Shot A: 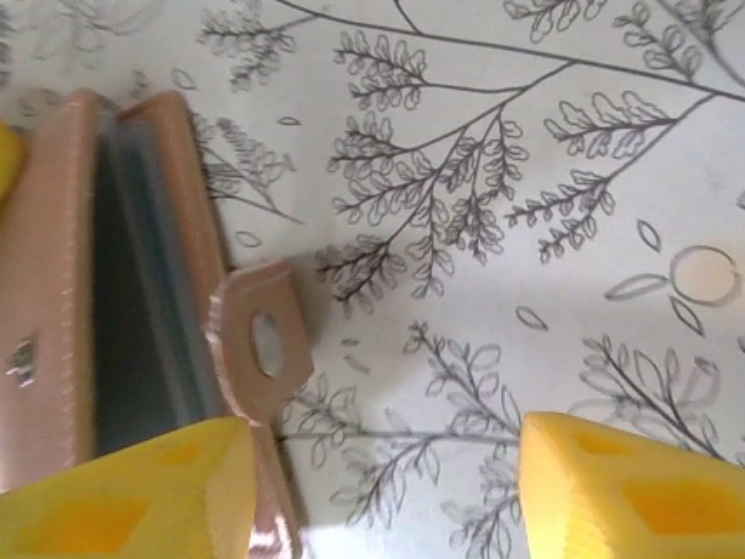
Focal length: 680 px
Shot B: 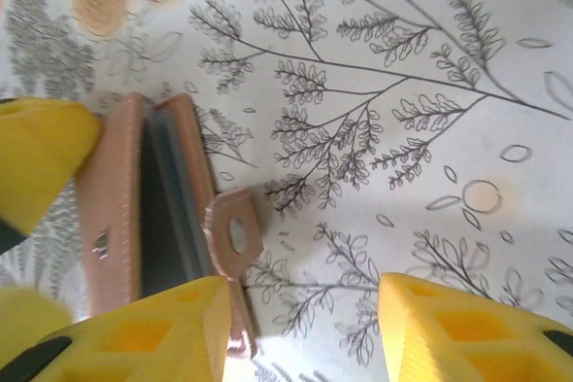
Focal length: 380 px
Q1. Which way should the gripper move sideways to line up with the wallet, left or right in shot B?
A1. Left

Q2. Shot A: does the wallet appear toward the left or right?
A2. Left

